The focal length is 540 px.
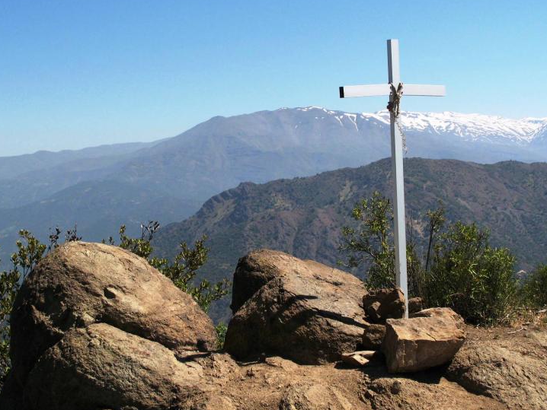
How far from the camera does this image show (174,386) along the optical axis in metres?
6.49

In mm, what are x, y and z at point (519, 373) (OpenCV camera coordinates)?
(3065, 2107, 6778)

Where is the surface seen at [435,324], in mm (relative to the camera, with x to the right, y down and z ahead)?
(2094, 1553, 7007)

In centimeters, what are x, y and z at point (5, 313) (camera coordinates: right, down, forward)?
(-563, 229, 1113)

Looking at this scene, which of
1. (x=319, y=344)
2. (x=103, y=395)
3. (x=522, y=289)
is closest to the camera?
(x=103, y=395)

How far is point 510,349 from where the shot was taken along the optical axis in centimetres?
720

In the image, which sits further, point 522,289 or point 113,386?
point 522,289

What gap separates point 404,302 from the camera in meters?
7.80

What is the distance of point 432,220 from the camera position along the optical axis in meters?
12.4

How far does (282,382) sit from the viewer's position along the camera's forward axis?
674 centimetres

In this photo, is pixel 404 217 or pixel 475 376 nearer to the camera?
pixel 475 376

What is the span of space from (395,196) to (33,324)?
5.46 metres

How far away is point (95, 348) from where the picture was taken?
6.49m

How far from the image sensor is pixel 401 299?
7834mm

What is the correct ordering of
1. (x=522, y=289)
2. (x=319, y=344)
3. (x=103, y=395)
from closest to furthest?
1. (x=103, y=395)
2. (x=319, y=344)
3. (x=522, y=289)

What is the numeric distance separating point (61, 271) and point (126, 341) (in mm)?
1382

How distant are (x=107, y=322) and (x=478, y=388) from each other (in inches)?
187

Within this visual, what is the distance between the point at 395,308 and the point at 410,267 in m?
3.76

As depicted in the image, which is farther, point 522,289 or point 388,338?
point 522,289

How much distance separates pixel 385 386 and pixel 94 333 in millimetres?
3624

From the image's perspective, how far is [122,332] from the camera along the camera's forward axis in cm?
685

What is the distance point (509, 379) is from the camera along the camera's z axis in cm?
670

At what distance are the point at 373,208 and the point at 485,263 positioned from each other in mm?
2953
